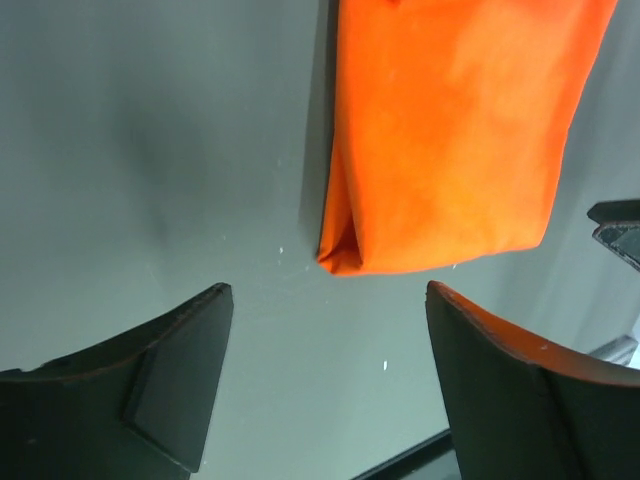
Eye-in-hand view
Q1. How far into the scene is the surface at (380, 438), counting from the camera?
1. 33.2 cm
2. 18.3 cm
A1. 1

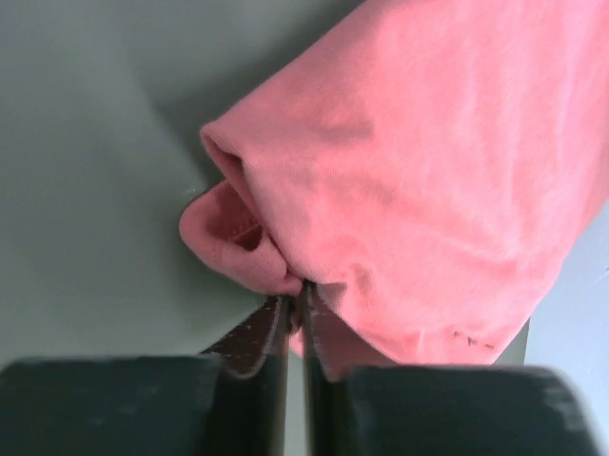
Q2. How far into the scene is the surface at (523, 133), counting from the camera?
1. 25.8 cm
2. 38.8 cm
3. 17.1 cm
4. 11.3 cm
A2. 3

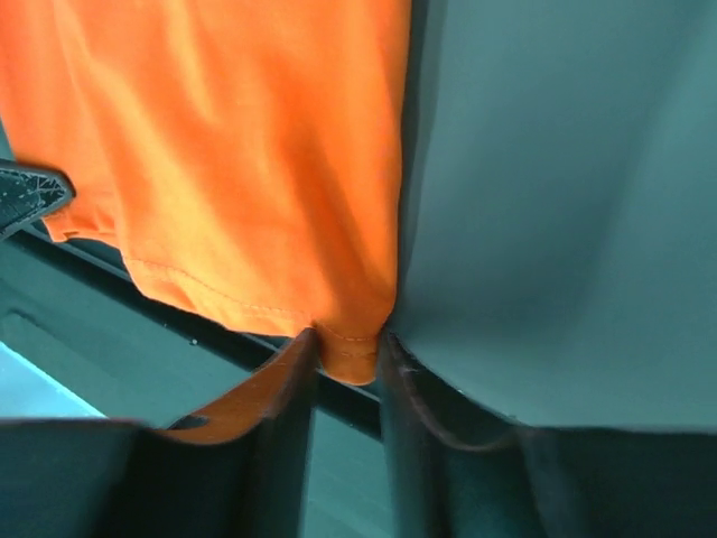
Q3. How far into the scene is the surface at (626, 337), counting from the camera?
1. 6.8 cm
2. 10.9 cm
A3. 2

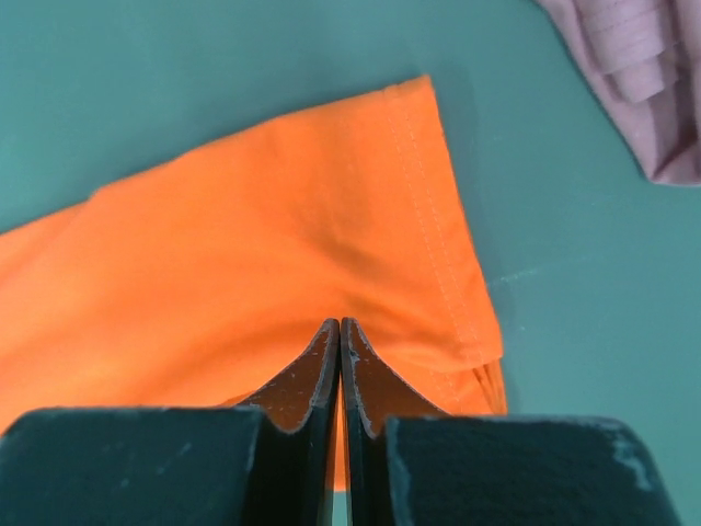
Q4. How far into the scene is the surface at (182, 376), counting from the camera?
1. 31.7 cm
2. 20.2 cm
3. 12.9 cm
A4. 2

